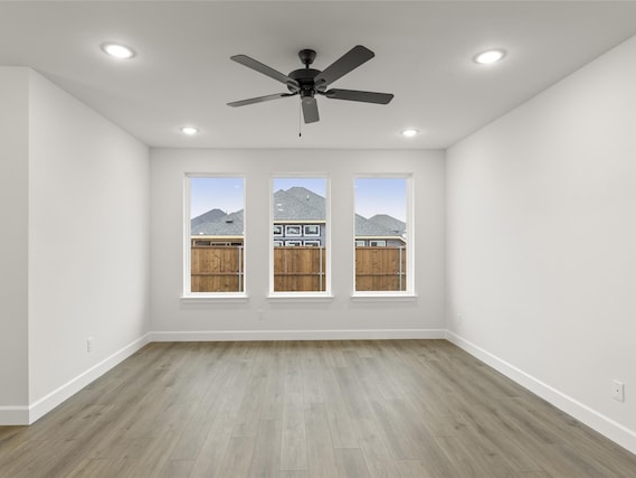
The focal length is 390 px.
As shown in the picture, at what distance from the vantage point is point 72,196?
3.27 metres

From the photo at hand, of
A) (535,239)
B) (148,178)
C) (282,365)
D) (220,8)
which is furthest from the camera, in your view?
(148,178)

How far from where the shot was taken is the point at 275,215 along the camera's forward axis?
533 cm

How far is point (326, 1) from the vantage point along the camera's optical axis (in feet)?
6.67

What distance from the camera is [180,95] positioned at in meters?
3.27

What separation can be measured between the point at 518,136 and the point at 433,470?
9.56 ft

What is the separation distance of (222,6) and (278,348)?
367 centimetres

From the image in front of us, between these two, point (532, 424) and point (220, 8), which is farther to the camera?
point (532, 424)

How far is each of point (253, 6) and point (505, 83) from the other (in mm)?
2096

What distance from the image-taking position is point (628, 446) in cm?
246

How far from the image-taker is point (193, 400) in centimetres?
315

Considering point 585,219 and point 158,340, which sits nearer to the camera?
point 585,219

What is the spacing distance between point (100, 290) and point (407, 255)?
12.4ft

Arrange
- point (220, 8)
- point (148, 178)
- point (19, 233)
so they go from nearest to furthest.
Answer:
1. point (220, 8)
2. point (19, 233)
3. point (148, 178)

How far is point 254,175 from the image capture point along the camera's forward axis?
516cm

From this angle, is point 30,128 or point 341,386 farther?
point 341,386

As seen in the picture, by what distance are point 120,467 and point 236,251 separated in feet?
10.8

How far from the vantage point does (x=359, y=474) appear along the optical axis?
2.15 m

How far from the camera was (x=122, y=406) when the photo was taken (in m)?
3.01

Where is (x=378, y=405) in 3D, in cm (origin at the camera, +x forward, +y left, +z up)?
(306, -47, -130)

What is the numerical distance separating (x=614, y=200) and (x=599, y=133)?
49 centimetres

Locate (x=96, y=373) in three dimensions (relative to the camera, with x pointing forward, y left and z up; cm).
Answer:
(363, 210, -127)

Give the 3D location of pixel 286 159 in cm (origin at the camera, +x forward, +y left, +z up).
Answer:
(517, 42, 105)
